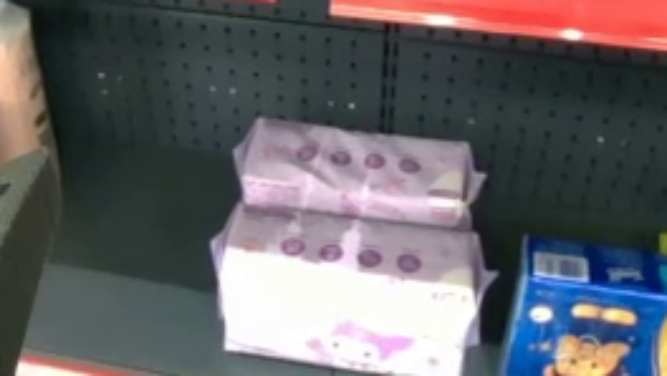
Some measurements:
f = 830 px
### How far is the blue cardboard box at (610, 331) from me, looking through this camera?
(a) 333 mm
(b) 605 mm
b

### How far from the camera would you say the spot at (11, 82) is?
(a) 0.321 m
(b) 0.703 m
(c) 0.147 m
b

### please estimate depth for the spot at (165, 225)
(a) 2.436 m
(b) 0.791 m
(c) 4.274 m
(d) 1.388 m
b

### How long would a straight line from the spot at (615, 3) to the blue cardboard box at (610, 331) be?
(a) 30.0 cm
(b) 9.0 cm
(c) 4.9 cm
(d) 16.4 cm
a

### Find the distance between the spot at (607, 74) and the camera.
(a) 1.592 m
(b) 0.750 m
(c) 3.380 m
b

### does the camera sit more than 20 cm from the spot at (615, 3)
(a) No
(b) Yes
b

